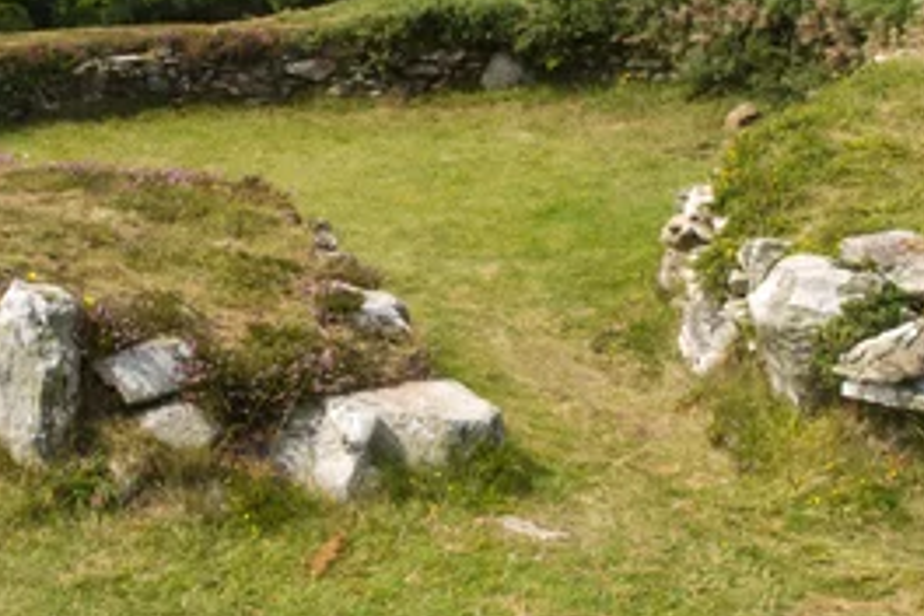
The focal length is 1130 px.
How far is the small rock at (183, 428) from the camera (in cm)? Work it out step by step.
Endpoints: (136, 419), (218, 430)
Physical span ≈ 40.9 cm
Span in the image = sqrt((218 - 136)^2 + (430 - 419)^2) = 83 px
Distance = focal length * physical span / span in the image = 1130 * 40.9 / 83 = 556.8 cm
